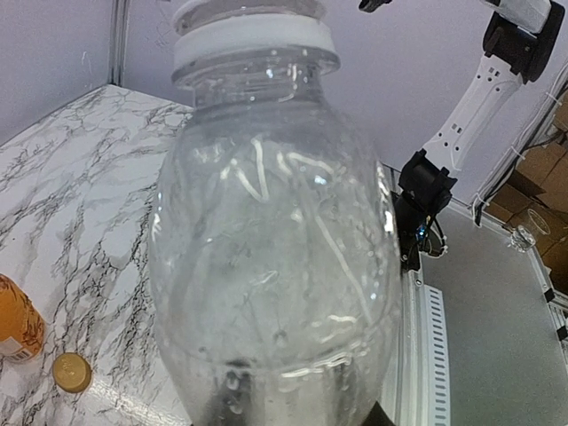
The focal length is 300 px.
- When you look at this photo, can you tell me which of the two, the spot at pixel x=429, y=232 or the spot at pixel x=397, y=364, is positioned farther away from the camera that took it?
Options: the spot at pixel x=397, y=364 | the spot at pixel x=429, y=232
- the spot at pixel x=429, y=232
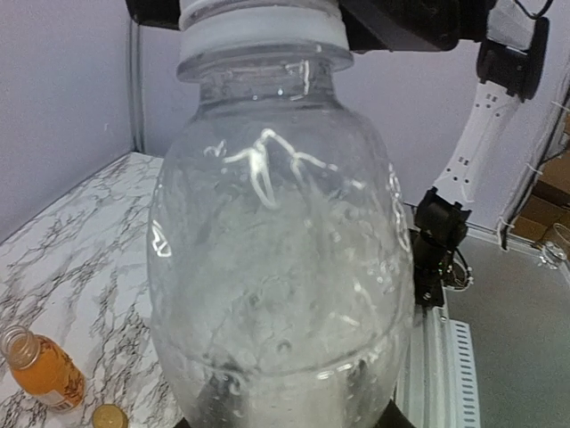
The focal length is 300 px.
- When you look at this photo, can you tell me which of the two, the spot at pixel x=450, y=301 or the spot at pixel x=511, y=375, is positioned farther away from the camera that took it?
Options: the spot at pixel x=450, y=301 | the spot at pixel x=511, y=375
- the spot at pixel x=450, y=301
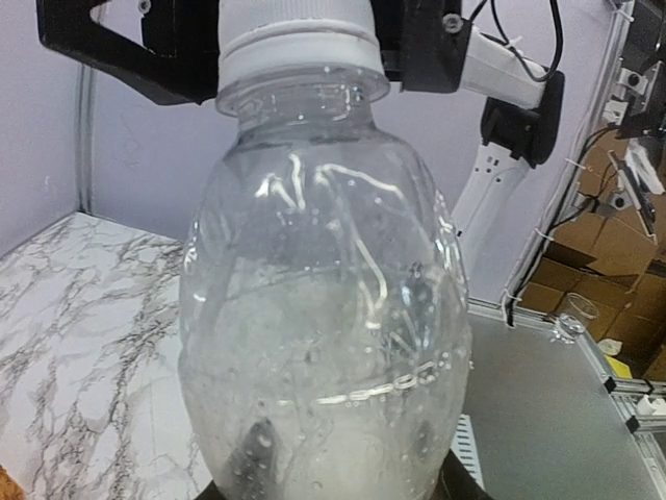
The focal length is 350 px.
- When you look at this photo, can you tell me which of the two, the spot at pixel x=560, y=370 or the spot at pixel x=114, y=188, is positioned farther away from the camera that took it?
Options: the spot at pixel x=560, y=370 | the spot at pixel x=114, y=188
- the spot at pixel x=114, y=188
